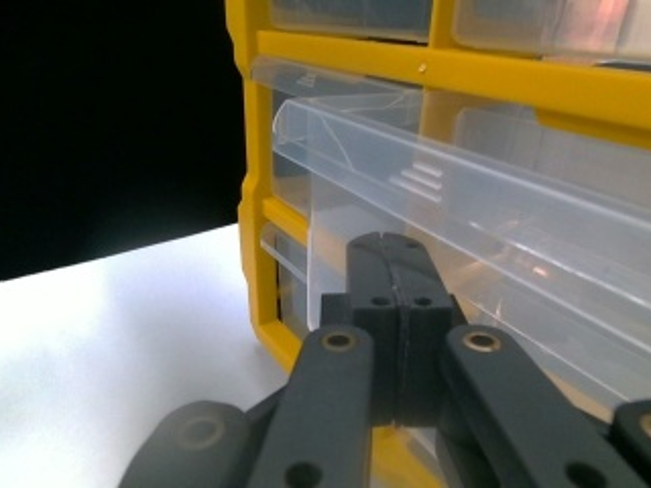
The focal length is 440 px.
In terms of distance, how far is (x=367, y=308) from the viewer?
0.09m

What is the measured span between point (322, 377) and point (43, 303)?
1.277 ft

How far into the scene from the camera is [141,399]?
0.29m

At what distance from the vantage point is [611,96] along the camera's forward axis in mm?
103

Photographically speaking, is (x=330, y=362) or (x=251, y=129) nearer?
(x=330, y=362)

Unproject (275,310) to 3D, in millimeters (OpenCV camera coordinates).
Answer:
(-35, 47, 315)

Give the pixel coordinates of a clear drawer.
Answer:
(546, 253)

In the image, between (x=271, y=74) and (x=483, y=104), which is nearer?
(x=483, y=104)

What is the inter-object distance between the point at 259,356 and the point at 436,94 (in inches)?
9.19

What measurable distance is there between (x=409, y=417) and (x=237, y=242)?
40.1 centimetres

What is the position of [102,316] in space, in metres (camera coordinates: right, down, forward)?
(-0.179, 0.058, 0.362)

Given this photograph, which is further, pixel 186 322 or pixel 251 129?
pixel 186 322

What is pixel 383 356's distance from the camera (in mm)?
90

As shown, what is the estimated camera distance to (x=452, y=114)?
145 millimetres

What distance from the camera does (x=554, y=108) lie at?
0.12 m

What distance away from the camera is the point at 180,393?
29.1 centimetres

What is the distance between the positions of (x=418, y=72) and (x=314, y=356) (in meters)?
0.12

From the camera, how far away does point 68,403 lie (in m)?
0.28
